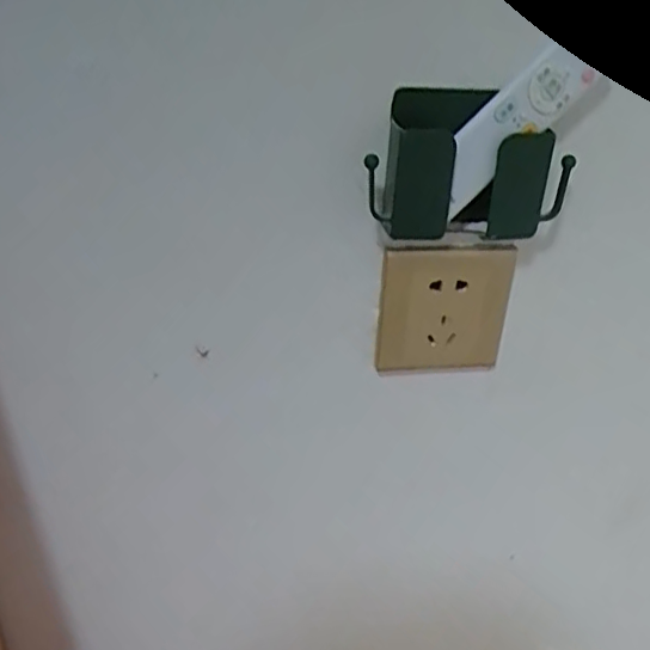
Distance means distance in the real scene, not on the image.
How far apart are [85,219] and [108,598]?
12.33 inches

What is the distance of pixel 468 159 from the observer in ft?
1.243

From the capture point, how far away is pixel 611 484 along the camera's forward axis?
0.604m

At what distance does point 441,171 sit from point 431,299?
0.093m

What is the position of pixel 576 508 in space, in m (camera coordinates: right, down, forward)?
(0.219, 0.160, 0.590)

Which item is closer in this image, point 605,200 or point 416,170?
point 416,170

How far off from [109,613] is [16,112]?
41.4 cm

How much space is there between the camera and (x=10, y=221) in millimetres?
385

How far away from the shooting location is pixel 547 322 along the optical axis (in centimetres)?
56.6

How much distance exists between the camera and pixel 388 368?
1.520 ft

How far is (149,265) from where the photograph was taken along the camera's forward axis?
0.477 m

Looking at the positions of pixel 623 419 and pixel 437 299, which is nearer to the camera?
pixel 437 299

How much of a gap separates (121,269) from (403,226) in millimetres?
199

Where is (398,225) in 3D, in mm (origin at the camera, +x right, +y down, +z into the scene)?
(43, -58, 392)

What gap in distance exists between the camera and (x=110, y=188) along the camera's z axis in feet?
1.350

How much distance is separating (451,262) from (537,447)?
0.759 ft

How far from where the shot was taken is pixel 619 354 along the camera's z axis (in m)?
0.590

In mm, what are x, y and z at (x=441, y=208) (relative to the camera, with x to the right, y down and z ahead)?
(67, -67, 388)

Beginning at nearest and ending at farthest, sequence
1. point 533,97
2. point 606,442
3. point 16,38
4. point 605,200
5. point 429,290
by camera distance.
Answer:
point 16,38 → point 533,97 → point 429,290 → point 605,200 → point 606,442

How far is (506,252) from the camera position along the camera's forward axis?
43.4cm

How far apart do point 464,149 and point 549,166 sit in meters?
0.052

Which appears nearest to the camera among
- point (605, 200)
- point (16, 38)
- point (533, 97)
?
point (16, 38)

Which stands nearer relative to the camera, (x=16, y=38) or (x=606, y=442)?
(x=16, y=38)
